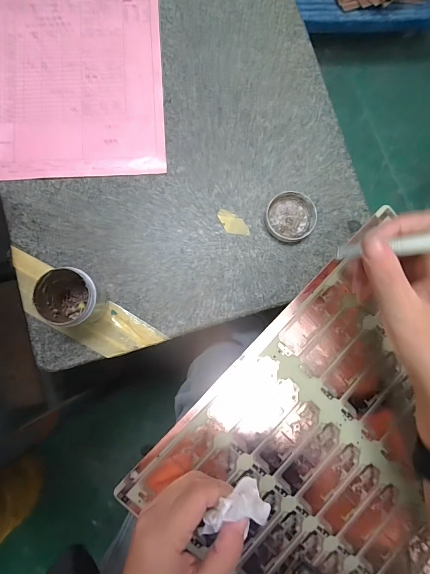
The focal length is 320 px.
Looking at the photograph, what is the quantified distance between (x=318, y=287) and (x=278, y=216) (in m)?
0.115

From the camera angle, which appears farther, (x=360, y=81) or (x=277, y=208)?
(x=360, y=81)

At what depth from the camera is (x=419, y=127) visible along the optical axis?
0.933 m

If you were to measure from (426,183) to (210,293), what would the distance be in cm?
91.6

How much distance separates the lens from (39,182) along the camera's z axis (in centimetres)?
36.9

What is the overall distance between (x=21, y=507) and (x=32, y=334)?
609 millimetres

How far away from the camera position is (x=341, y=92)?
942 millimetres

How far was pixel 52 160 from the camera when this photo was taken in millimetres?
371

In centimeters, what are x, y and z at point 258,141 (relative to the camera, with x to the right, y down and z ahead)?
(5.4, -17.8, 38.9)

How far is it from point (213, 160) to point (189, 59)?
0.445ft

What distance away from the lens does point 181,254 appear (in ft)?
1.203

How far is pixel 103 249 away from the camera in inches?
14.26

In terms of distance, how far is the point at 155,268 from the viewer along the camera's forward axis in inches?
14.30

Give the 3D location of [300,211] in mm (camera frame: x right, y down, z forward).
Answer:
(102, -90, 376)

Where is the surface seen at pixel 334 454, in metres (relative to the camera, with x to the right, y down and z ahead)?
(0.113, 0.159, 0.301)

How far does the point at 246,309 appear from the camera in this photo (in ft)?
1.188

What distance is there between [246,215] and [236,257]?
0.053m

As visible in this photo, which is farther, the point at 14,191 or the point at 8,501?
the point at 8,501

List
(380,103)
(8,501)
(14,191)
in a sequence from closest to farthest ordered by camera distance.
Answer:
1. (14,191)
2. (8,501)
3. (380,103)

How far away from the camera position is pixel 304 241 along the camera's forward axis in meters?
0.376

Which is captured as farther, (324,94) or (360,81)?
(360,81)

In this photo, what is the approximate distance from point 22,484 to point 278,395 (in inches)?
27.58

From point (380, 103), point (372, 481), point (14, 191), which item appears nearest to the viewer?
point (372, 481)
